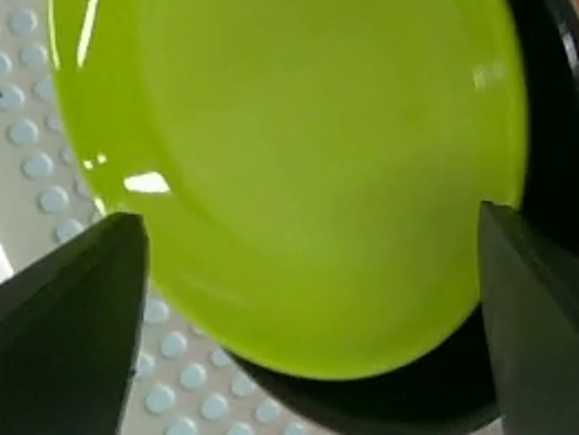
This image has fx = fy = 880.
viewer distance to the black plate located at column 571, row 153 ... 17.3 cm.
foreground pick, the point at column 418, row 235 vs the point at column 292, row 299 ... The point at column 418, row 235.
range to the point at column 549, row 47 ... 16.8 cm.
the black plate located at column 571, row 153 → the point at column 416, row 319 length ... 5.1 cm.
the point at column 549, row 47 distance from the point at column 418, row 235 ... 5.0 cm.
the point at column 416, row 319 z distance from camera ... 19.7 cm.
